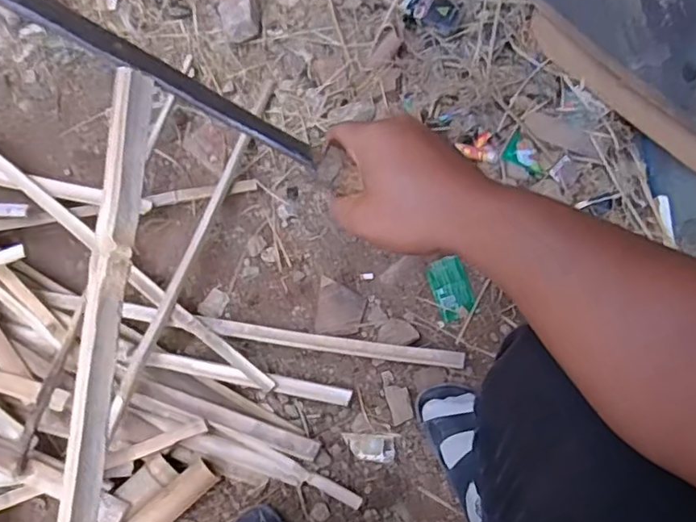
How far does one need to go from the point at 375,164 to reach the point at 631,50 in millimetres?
648

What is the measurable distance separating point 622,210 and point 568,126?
171 mm

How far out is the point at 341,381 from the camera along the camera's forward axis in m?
0.84

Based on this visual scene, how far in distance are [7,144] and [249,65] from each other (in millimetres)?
443

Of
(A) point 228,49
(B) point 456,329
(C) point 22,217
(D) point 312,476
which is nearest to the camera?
(D) point 312,476

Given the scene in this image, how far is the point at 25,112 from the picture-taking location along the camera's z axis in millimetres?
1154

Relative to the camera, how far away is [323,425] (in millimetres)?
805

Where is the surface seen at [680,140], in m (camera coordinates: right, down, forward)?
(0.485, -0.171, 0.827)

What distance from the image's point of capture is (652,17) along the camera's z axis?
2.612 feet

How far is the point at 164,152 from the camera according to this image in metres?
1.07

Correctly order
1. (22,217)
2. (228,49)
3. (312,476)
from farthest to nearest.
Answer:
(228,49)
(22,217)
(312,476)

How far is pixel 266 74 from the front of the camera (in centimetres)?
112.8

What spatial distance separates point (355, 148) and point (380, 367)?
49.7cm

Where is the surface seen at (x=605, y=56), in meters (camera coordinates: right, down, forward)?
(0.405, -0.312, 0.917)

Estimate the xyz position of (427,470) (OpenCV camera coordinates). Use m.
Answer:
(0.111, 0.288, 0.764)

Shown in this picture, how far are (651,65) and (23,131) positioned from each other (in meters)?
1.04

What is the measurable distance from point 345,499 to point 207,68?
31.53 inches

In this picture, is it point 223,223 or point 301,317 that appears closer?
point 301,317

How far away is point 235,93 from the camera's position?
111.9 centimetres

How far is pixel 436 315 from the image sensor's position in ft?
2.87

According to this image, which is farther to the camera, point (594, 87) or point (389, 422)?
point (594, 87)

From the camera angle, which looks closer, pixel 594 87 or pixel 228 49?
pixel 594 87

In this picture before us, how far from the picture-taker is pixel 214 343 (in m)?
0.83
